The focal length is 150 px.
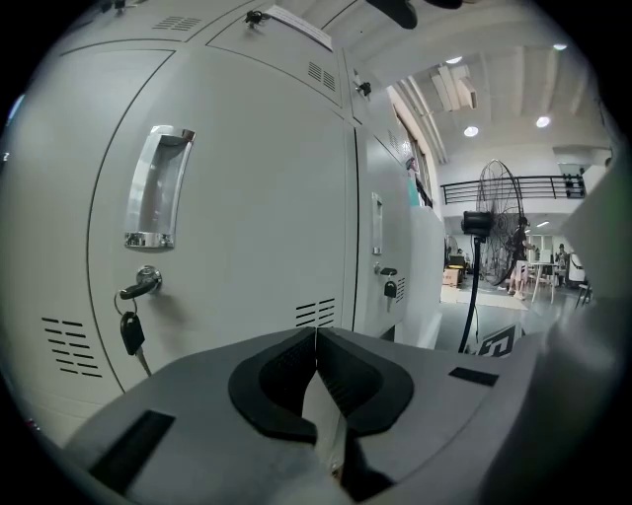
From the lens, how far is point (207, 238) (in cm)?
11.0

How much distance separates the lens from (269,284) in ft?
0.486

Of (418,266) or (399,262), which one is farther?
(418,266)

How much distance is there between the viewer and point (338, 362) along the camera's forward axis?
0.251 ft

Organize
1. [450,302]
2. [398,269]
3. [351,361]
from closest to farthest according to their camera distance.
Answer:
[351,361], [398,269], [450,302]

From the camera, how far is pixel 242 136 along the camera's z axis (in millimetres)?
123

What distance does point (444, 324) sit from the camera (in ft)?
4.804

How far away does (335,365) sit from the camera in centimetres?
7.9

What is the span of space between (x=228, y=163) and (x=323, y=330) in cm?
16.9

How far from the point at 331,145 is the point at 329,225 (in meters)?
0.132

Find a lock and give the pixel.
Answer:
[148,279]

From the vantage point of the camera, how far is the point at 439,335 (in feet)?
4.186

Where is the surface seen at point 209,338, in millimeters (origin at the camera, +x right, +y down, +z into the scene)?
(-98, 79, 108)

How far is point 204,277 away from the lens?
0.357ft

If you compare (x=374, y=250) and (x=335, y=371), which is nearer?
(x=335, y=371)

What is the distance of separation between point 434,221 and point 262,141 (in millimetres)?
629

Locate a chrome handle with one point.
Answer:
[159,187]

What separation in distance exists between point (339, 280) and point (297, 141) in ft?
0.663

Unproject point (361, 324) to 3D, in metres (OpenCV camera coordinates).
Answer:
(0.078, 0.124, 0.236)
